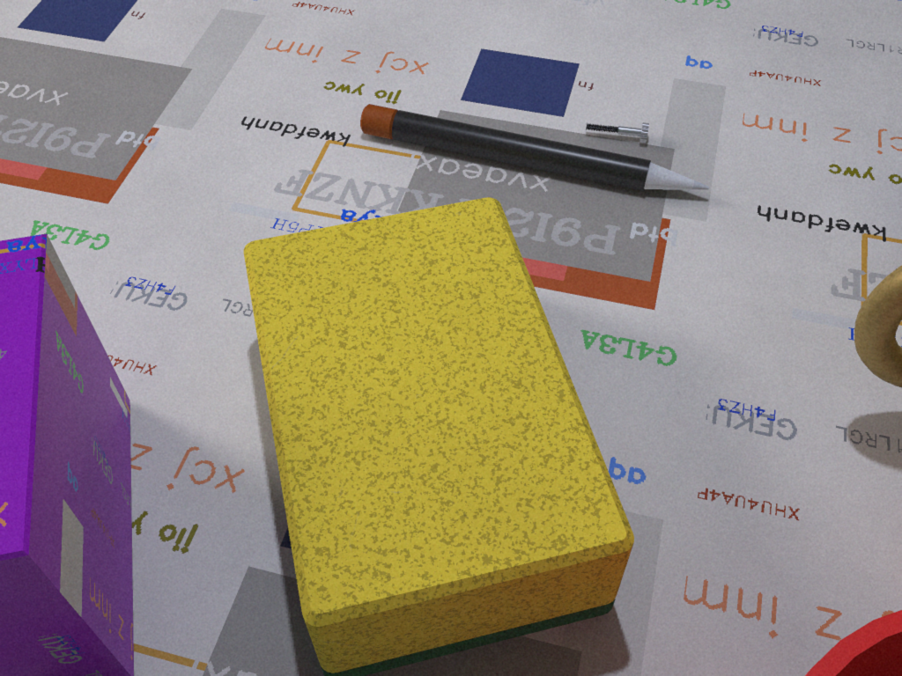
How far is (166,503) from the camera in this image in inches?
10.23

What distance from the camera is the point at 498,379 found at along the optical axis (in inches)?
9.26

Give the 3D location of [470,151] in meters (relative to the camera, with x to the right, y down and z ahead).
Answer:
(0.007, -0.066, 0.337)

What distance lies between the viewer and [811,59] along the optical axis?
375 millimetres

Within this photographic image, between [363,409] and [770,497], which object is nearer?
[363,409]

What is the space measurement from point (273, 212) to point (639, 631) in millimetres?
182

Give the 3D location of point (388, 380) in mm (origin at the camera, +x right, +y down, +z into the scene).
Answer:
(-15, 11, 235)

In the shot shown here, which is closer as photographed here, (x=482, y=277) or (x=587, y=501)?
(x=587, y=501)

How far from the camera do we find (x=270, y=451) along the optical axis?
0.269 metres

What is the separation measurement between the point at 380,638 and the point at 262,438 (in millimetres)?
80

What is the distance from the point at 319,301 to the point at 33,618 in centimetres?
10.1

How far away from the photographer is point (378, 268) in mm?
258

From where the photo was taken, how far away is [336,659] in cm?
21.7

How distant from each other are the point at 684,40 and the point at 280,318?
0.225m

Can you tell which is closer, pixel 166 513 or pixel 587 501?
pixel 587 501

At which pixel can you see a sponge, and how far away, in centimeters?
[428, 440], 22.5 centimeters

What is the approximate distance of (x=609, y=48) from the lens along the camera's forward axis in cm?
38.1

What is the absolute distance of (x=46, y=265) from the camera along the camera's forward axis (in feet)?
0.716
